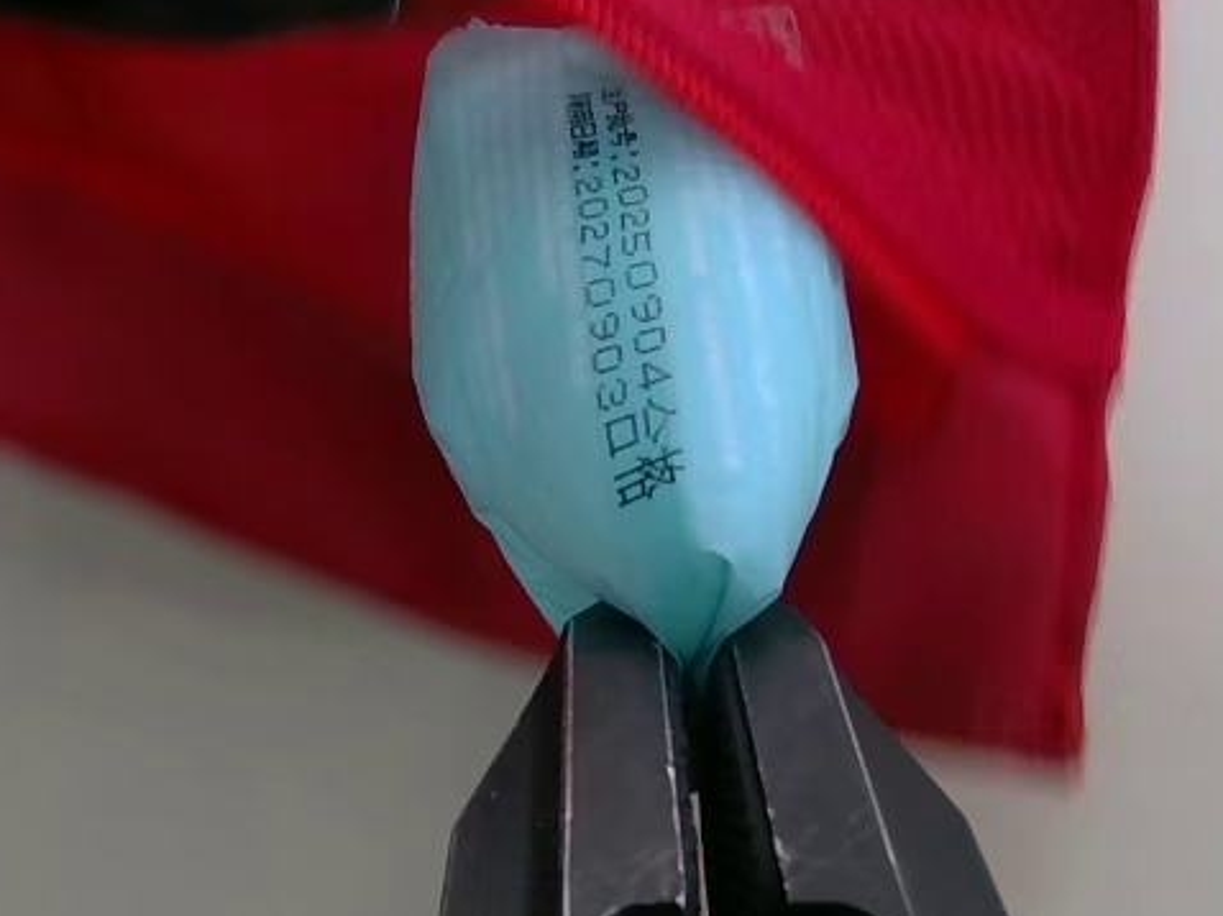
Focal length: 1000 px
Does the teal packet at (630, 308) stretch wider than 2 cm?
yes
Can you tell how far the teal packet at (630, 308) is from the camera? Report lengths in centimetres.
8.3 cm
